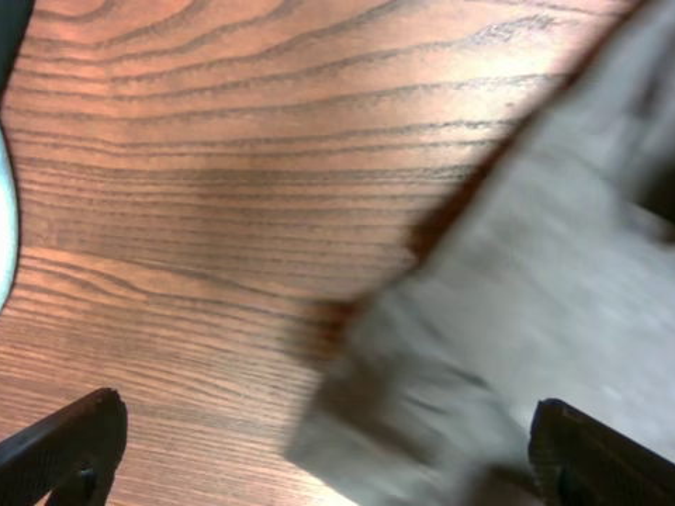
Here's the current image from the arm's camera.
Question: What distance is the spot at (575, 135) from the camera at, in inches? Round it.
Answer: I'd estimate 7 in.

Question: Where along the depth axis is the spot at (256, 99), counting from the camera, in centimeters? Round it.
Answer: I'd estimate 18 cm.

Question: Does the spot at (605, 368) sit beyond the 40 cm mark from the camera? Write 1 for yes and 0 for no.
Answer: 0

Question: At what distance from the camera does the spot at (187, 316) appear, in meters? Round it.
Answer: 0.21 m.

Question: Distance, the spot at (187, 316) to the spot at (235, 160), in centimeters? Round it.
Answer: It's about 8 cm.

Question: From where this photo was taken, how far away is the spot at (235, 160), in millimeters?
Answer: About 188 mm.

